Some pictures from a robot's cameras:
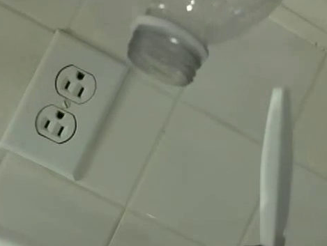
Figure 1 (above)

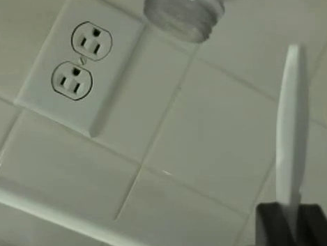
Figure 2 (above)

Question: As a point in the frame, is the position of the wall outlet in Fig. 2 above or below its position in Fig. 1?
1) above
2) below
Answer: 1

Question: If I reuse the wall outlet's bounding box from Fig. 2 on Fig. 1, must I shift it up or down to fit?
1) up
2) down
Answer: 2

